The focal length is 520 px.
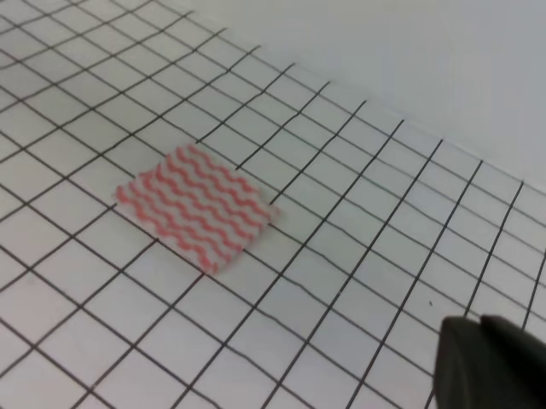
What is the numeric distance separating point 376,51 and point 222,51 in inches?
6.53

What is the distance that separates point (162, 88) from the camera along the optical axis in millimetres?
516

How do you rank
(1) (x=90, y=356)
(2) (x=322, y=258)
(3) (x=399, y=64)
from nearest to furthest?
1. (1) (x=90, y=356)
2. (2) (x=322, y=258)
3. (3) (x=399, y=64)

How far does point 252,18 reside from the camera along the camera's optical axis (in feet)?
1.92

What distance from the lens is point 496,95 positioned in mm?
509

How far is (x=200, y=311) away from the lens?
0.37 metres

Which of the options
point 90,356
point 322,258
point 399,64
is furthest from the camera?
point 399,64

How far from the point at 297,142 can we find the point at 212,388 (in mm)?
262

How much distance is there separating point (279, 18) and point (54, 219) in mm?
329

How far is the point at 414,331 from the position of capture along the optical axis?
0.41m

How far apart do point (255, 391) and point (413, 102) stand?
14.17 inches

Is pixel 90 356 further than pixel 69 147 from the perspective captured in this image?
No

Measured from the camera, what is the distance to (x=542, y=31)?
0.45 meters

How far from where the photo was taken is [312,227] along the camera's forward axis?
44.9 cm

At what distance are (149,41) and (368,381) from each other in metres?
0.41

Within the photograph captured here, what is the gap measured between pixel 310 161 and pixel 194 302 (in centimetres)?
19.6

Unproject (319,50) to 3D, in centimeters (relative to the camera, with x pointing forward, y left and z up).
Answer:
(57.1, -6.1, 18.5)

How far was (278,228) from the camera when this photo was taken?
43.8 cm

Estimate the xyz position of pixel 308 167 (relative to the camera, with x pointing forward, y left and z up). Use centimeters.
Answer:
(49.5, -4.3, 5.0)

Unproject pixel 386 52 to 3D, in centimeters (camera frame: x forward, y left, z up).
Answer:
(53.5, -12.5, 17.1)

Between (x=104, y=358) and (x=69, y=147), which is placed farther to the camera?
(x=69, y=147)

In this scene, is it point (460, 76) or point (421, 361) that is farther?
point (460, 76)

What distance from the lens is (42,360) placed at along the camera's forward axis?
329 mm
